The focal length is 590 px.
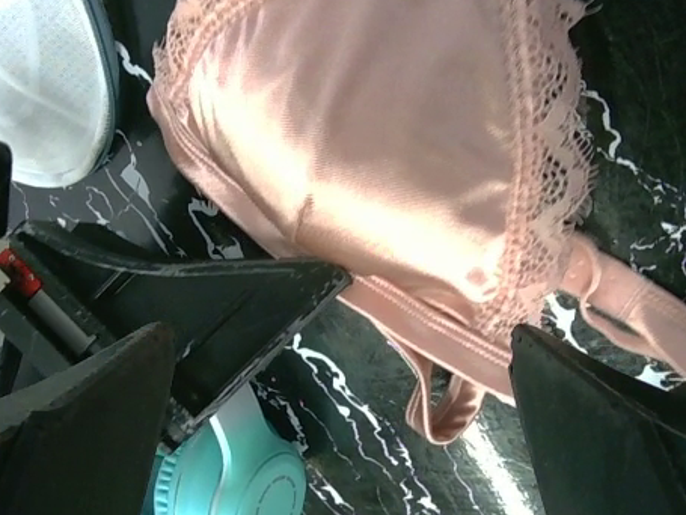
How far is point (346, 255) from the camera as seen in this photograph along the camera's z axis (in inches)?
8.22

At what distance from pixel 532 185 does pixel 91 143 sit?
0.206m

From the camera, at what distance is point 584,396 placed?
0.103 metres

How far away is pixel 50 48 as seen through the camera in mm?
250

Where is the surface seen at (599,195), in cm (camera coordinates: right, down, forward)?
(8.2, -2.0, 18.7)

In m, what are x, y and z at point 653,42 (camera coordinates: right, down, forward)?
(0.084, -0.058, 0.159)

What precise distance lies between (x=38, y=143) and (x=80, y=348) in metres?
0.130

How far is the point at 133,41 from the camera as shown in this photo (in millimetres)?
244

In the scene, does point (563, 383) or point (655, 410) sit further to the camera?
point (563, 383)

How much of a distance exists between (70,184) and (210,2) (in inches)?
7.20

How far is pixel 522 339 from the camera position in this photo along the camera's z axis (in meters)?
0.139

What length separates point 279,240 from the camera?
226 mm

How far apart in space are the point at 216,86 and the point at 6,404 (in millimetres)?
121

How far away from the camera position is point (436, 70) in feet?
0.527

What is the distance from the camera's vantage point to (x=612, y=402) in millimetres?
92

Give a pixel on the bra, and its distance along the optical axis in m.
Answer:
(370,119), 0.169 m

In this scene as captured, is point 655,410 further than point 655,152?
No

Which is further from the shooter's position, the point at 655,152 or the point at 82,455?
the point at 655,152
